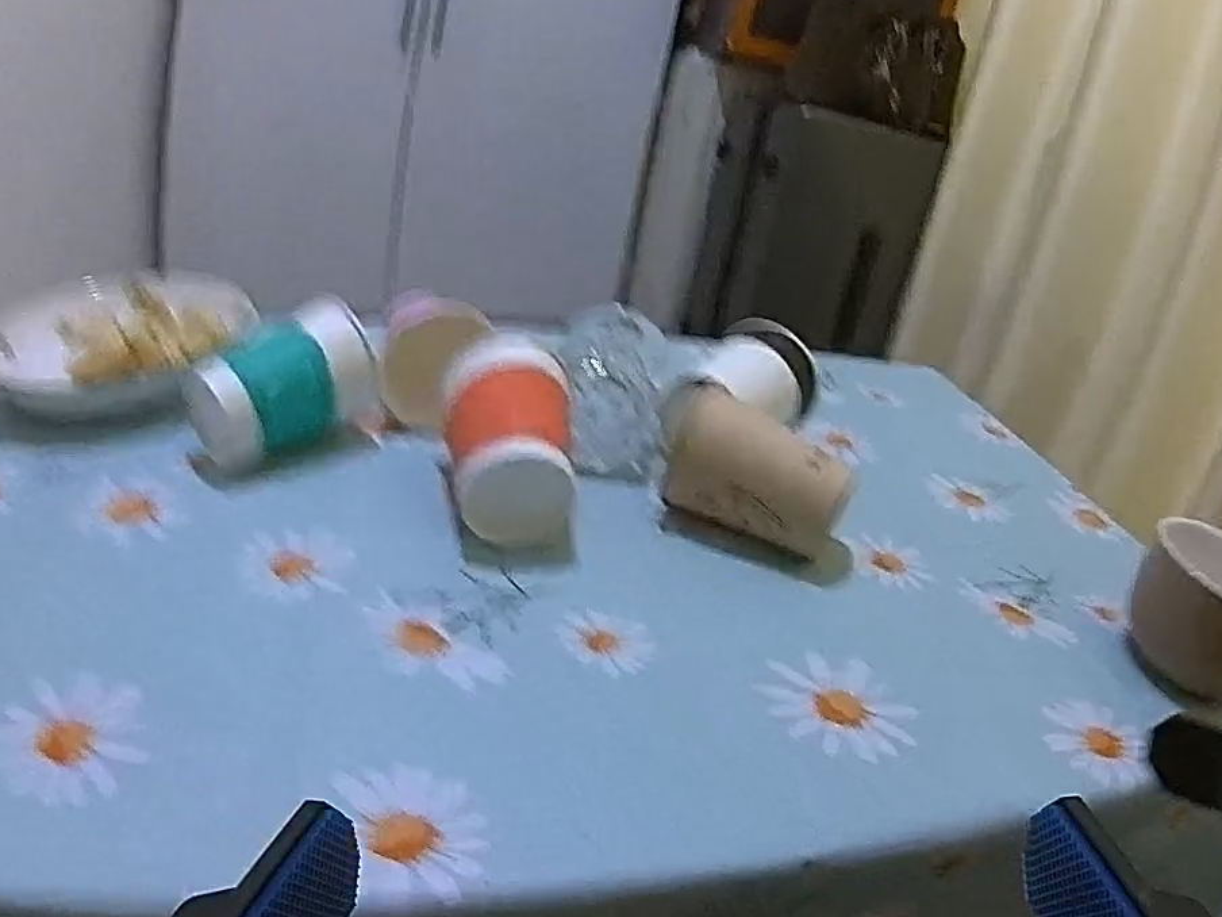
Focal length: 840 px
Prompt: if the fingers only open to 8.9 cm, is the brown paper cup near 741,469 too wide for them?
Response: no

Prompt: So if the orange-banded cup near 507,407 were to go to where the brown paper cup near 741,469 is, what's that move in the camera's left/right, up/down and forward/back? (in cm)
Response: right 11.0 cm, down 2.6 cm and forward 3.0 cm

